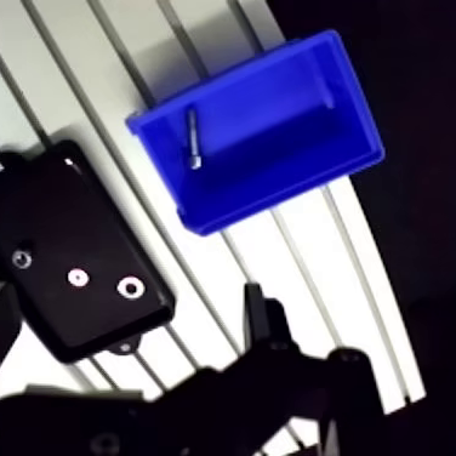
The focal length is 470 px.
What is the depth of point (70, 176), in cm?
39.8
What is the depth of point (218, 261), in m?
0.441
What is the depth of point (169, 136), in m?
0.381
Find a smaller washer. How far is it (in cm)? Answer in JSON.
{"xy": [129, 286], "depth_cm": 44.7}
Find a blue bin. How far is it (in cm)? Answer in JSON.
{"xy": [288, 130], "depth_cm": 38.8}
